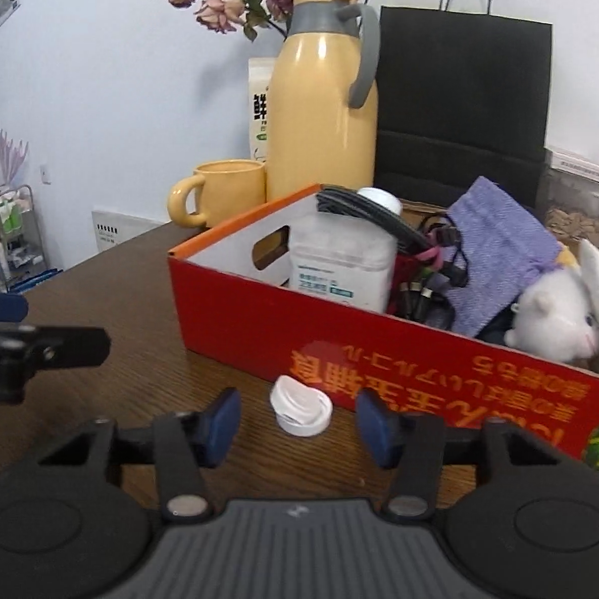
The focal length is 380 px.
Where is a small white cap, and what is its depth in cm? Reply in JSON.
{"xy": [301, 406], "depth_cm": 18.9}
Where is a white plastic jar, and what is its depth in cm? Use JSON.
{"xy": [341, 266], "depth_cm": 22.7}
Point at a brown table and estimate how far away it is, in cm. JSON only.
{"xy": [137, 347], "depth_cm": 25.6}
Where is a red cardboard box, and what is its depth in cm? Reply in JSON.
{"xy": [349, 347], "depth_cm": 18.3}
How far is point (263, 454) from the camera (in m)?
0.182
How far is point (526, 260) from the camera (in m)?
0.217
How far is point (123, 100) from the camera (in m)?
0.851
